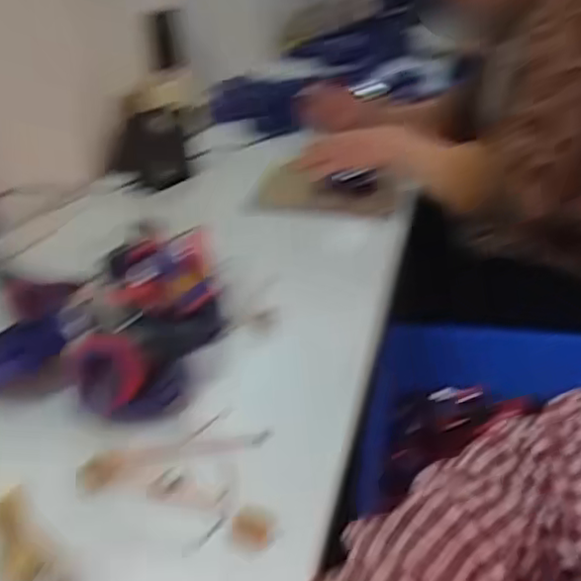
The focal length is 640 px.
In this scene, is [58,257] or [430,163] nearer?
[58,257]

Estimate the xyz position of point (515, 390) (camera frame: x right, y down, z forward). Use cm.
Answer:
(32.7, 14.6, 92.2)

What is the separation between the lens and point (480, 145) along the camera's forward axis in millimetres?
821

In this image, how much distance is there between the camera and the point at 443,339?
89.9cm

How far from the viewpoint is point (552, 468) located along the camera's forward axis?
0.342m

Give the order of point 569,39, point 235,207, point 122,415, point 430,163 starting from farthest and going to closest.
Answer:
point 235,207 → point 430,163 → point 569,39 → point 122,415

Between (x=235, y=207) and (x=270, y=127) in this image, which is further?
(x=270, y=127)

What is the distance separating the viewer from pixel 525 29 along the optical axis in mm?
884

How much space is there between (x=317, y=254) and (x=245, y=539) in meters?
0.498

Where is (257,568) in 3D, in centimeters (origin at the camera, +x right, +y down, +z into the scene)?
(-2.2, 18.7, 41.8)

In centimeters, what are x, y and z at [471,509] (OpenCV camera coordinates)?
(9.5, 11.5, 32.9)

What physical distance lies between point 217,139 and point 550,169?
62.5 cm

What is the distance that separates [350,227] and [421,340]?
20.2cm

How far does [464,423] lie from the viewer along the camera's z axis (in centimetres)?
90.3

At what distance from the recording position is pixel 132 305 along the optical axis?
0.671m

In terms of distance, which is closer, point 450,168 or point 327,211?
point 450,168

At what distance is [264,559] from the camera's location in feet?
1.389

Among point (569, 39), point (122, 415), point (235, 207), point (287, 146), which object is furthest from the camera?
point (287, 146)

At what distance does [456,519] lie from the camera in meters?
0.316

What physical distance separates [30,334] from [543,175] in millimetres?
642

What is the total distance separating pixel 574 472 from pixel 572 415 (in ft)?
0.103

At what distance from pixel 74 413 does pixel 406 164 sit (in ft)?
2.017

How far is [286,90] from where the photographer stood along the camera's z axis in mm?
1331
